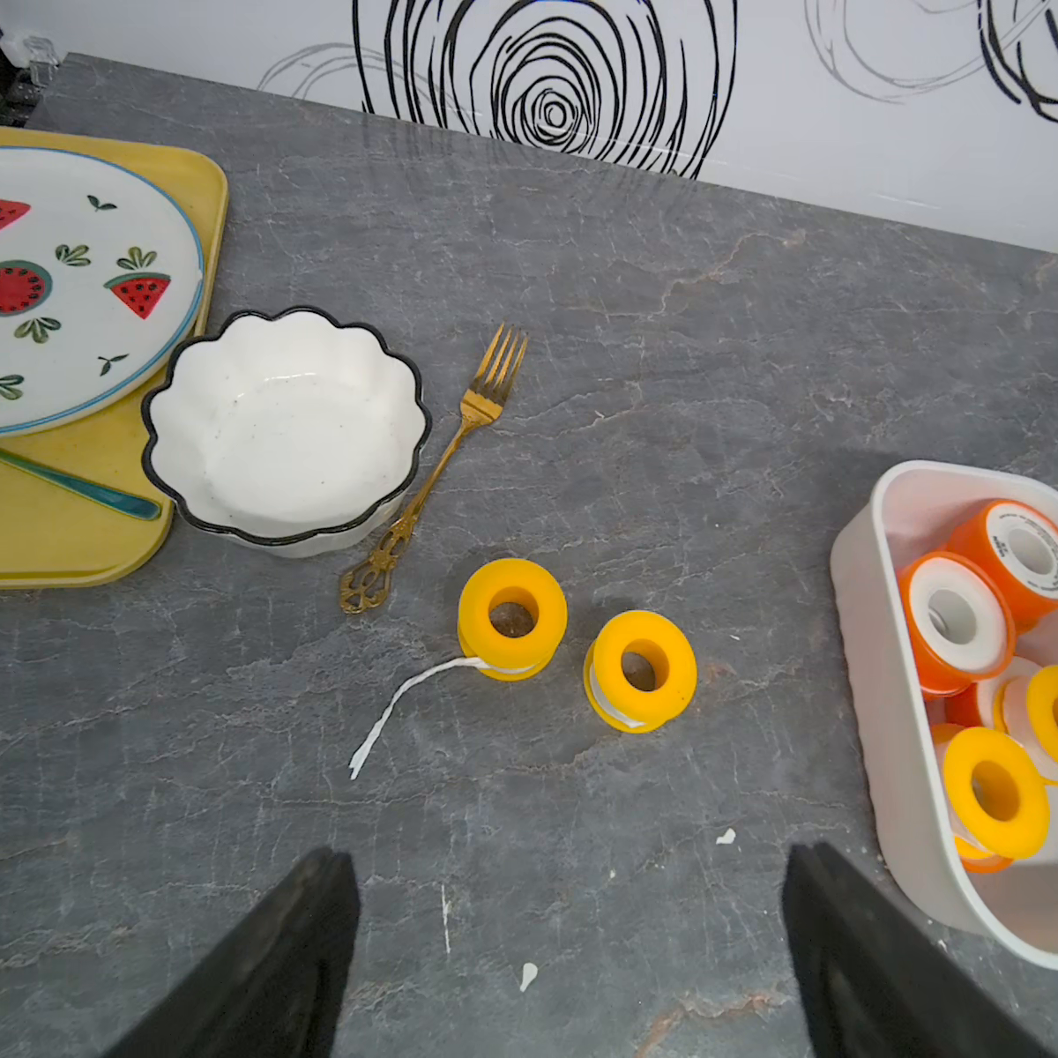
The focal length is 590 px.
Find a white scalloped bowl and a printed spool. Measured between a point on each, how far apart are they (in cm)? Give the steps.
White scalloped bowl: pixel (288, 424), depth ≈ 35.0 cm
Printed spool: pixel (641, 633), depth ≈ 32.3 cm
Offset across the image ≈ 23.3 cm
Depth offset = 35.0 − 32.3 = 2.7 cm
Distance = √(offset across the image² + depth offset²) = √(23.3² + 2.7²) = 23.5 cm
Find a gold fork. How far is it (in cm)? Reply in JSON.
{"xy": [365, 585], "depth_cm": 32.5}
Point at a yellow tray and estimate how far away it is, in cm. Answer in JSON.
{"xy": [6, 523], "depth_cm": 30.2}
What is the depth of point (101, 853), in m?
0.258
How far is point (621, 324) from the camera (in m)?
0.452
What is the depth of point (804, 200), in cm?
59.0
